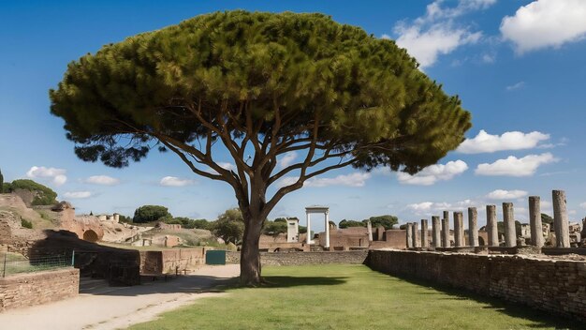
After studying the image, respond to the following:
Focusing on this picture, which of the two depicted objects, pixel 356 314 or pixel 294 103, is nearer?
pixel 356 314

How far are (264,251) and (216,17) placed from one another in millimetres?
27391

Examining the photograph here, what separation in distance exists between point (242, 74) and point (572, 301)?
9.77 m

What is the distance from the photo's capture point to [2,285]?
35.3 feet

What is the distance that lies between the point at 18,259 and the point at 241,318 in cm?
980

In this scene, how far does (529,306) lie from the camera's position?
34.3 ft

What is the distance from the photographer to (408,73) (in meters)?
17.4

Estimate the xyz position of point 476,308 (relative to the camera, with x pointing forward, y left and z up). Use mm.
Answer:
(10602, -3608, -2819)

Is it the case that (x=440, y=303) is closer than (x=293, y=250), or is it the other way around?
(x=440, y=303)

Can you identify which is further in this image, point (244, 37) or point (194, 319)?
point (244, 37)

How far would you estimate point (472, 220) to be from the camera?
29.2 m

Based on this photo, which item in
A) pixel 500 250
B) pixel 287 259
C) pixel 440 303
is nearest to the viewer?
pixel 440 303

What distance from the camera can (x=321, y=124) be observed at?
17.9 meters

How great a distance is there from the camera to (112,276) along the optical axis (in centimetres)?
1825

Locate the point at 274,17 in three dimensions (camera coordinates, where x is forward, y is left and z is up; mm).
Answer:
(16453, 556, 4489)

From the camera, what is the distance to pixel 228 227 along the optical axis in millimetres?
59594

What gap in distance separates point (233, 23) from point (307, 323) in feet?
31.6

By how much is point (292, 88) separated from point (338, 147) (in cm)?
509

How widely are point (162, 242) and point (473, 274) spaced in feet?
110

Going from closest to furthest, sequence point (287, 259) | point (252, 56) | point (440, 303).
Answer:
point (440, 303)
point (252, 56)
point (287, 259)

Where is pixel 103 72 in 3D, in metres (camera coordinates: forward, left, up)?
(15.89, 5.57, 2.71)

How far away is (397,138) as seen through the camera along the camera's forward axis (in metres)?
18.9

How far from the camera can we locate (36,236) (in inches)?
797
